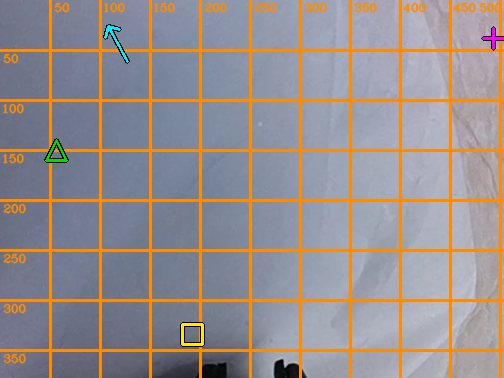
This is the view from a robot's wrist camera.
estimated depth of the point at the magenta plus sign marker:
218 mm
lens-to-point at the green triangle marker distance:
81 mm
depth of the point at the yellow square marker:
96 mm
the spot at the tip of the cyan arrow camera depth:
89 mm
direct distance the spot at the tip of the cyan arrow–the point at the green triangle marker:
31 mm
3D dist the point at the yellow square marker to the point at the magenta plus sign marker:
235 mm
